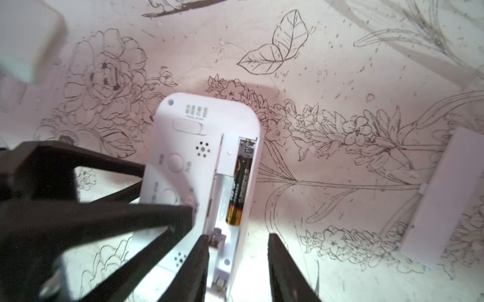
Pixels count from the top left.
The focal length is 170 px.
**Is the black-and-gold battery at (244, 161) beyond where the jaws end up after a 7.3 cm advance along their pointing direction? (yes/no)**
no

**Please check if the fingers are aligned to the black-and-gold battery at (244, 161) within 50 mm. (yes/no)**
yes

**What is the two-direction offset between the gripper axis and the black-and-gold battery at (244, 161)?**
right by 0.4 cm; up by 3.1 cm

